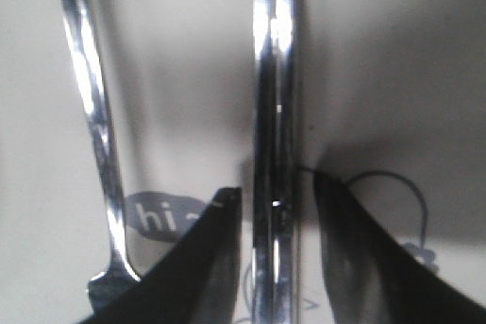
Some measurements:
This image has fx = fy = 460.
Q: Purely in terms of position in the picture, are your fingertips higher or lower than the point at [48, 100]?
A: lower
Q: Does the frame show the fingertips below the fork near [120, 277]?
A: no
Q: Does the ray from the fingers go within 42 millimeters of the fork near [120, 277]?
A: no
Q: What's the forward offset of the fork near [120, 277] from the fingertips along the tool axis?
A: 16 millimeters
